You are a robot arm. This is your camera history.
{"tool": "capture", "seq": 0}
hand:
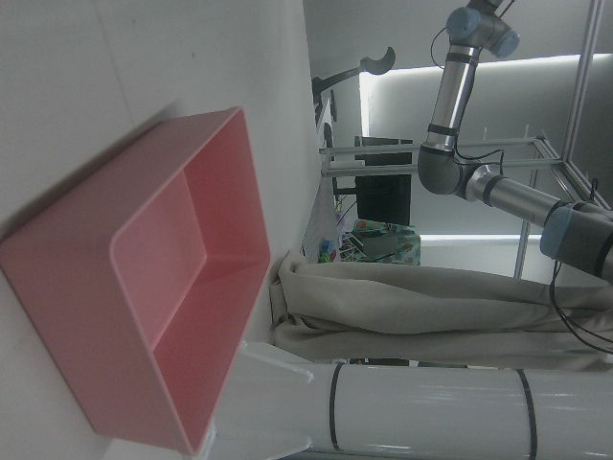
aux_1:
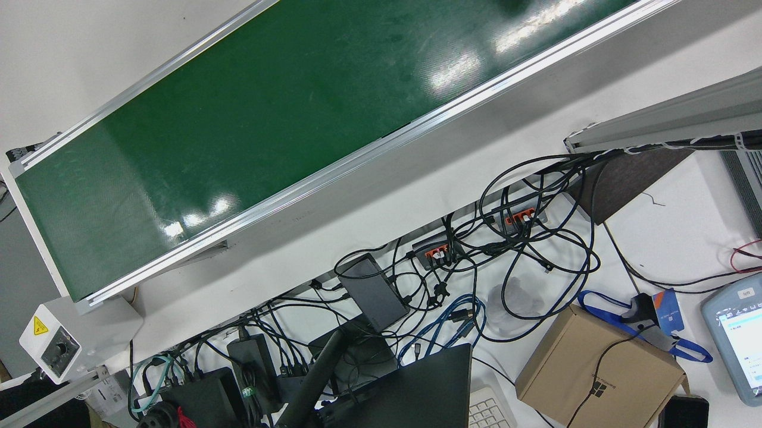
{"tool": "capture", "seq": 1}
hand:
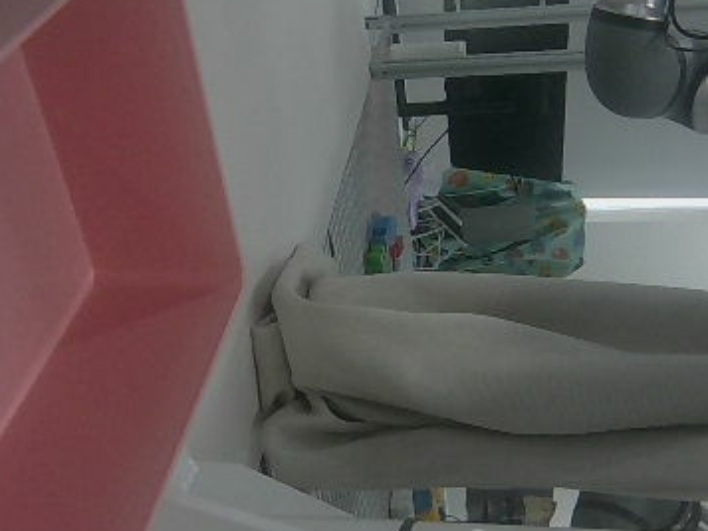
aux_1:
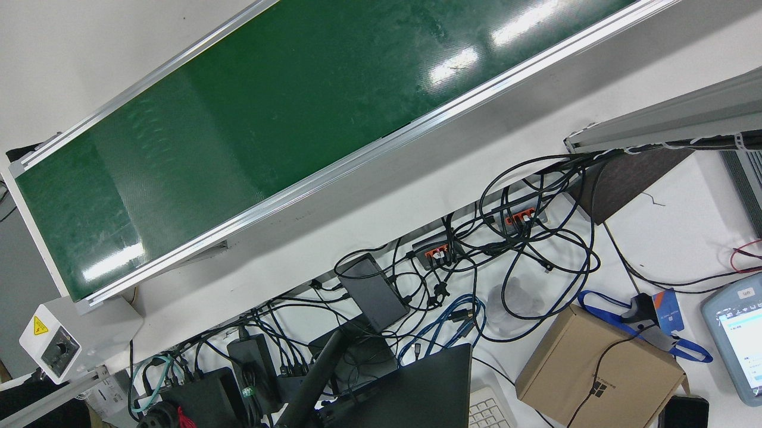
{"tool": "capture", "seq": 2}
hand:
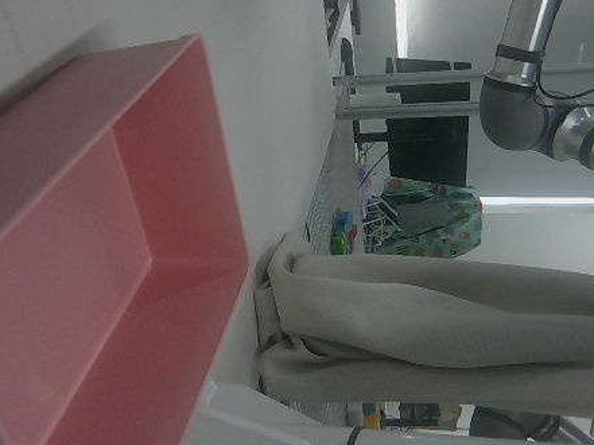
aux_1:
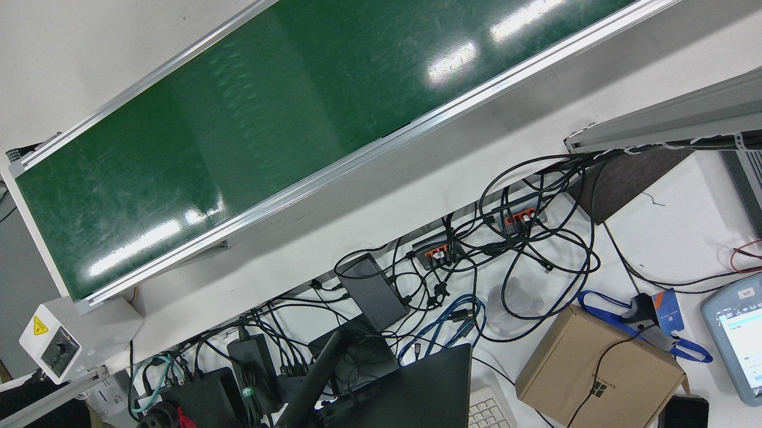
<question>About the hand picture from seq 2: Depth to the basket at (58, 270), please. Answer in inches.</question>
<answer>18.7 inches</answer>
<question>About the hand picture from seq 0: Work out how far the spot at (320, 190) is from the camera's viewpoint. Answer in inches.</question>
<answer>70.8 inches</answer>
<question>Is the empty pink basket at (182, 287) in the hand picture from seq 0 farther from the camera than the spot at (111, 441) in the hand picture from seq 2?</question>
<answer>yes</answer>
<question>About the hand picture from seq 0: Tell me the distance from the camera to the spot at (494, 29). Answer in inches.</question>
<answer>43.4 inches</answer>
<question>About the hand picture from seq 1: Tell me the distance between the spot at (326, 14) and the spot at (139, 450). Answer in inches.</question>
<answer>38.3 inches</answer>
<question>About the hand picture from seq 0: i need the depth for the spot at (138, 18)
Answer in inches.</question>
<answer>20.1 inches</answer>
